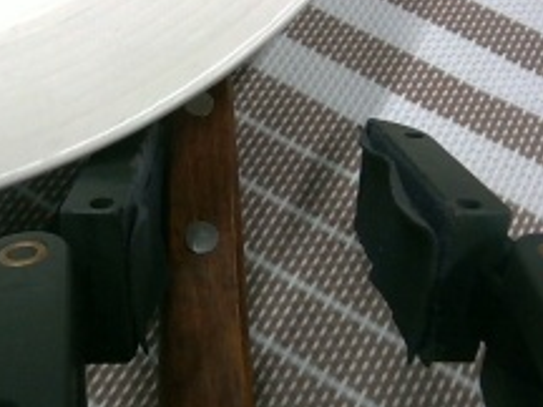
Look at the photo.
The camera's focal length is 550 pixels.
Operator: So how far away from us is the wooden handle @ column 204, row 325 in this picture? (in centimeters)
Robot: about 8.7 centimeters
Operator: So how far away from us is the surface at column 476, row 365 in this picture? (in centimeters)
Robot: about 10.5 centimeters
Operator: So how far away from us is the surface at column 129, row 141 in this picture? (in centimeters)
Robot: about 8.7 centimeters
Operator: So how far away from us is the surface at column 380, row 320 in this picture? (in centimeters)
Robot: about 10.6 centimeters
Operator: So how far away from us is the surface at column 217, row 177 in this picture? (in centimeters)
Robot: about 9.8 centimeters
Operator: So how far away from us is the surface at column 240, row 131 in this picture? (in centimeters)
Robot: about 11.7 centimeters
